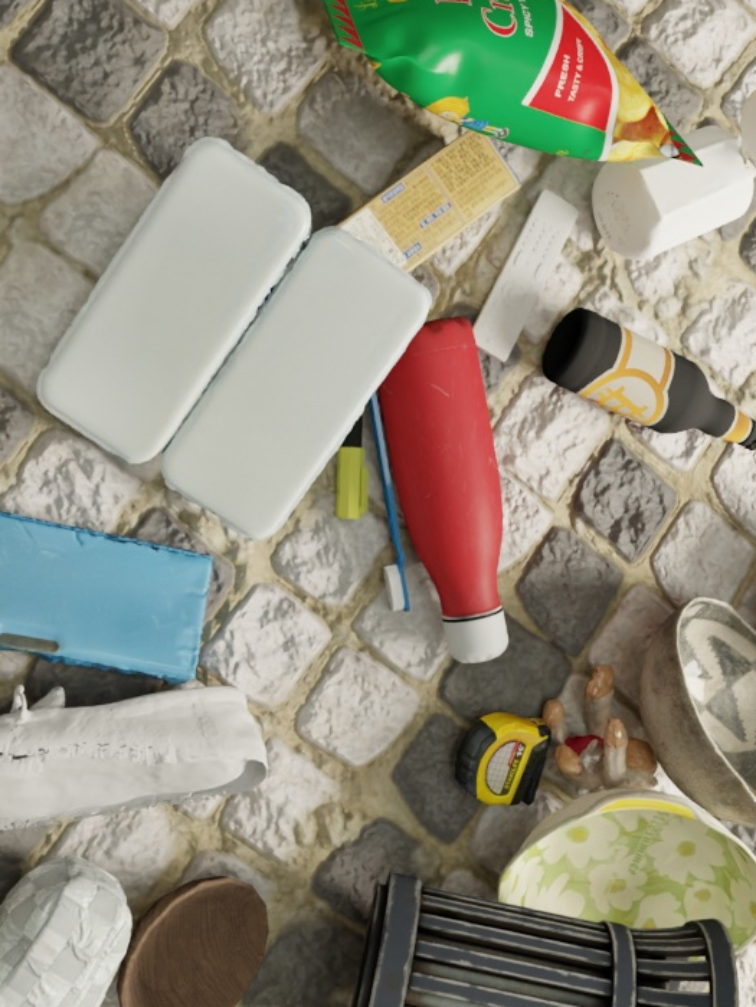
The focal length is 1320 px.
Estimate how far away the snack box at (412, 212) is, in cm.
91.1
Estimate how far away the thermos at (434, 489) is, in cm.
92.0
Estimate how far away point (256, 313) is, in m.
0.829
